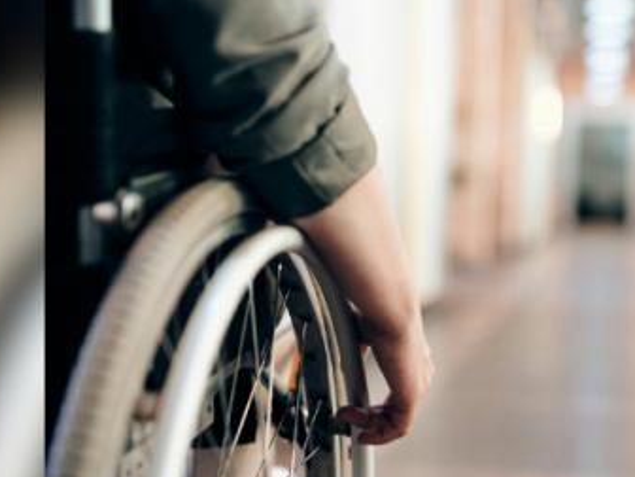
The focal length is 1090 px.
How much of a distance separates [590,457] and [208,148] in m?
0.79

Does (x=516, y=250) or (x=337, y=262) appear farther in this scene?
(x=516, y=250)

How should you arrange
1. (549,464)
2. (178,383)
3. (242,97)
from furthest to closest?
(549,464) → (242,97) → (178,383)

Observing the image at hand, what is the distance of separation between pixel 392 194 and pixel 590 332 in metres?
1.05

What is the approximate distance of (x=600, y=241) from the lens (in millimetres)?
8543

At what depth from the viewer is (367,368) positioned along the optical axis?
1.42m

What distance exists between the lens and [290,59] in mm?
1264

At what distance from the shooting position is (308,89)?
1.28 meters

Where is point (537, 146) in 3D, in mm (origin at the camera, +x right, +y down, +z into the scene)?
(1726, -718, 8435)

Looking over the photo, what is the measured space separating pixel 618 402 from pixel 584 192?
10.7 metres

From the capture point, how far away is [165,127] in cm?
131

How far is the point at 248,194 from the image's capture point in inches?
48.8

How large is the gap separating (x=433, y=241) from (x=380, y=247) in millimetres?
795

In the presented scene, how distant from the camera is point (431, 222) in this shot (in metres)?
2.05

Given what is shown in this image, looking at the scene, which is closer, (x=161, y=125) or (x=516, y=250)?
(x=161, y=125)

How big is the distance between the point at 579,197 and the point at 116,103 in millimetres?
10356

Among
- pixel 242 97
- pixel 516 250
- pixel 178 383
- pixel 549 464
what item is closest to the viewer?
pixel 178 383

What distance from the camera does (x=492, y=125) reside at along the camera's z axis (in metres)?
7.90

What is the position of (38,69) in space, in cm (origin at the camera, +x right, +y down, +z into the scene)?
(-36, -22, 143)

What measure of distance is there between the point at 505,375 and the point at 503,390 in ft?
0.09

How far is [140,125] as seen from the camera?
1.32 m

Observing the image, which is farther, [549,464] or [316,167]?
[549,464]

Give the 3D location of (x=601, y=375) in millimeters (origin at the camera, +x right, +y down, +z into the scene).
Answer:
(495, 238, 1863)
